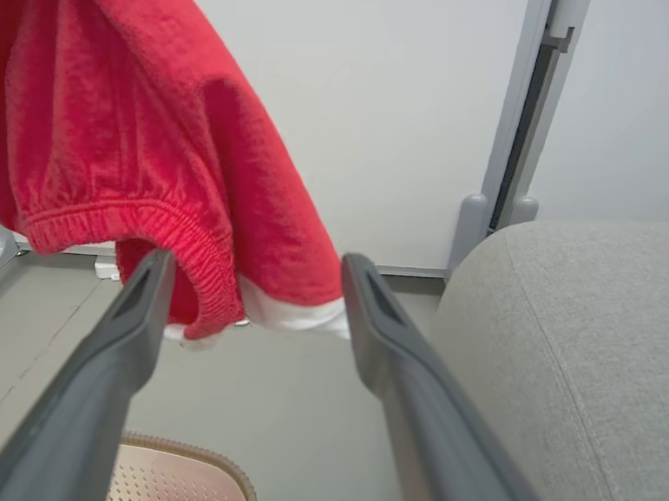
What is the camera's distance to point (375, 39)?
0.624 m

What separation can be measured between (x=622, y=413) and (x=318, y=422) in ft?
1.465

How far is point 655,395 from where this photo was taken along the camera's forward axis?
28.7cm

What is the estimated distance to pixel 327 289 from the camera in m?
0.157

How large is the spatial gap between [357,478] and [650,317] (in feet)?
1.333

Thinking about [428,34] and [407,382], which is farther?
[428,34]

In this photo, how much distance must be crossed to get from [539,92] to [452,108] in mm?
123

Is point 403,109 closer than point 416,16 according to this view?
No

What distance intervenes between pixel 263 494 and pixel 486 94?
65.0 cm

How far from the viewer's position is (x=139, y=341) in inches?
3.03

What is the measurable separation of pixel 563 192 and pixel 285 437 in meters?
0.596

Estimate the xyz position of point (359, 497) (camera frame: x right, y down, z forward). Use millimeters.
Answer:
(31, 322, 565)

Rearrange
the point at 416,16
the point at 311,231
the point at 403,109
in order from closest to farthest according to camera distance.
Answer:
the point at 311,231 < the point at 416,16 < the point at 403,109

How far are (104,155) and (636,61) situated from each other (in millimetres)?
744

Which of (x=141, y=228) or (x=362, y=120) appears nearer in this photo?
(x=141, y=228)

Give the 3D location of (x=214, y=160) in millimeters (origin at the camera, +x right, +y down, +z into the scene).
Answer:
(-39, -30, 134)

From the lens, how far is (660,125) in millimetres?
692

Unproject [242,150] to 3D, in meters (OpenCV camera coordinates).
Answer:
(-0.030, -0.032, 0.133)

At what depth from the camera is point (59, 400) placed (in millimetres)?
61

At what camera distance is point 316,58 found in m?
0.637

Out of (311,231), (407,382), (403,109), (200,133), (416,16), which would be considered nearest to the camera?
(407,382)

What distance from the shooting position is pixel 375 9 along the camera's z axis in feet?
1.975

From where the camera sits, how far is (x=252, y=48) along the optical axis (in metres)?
0.628
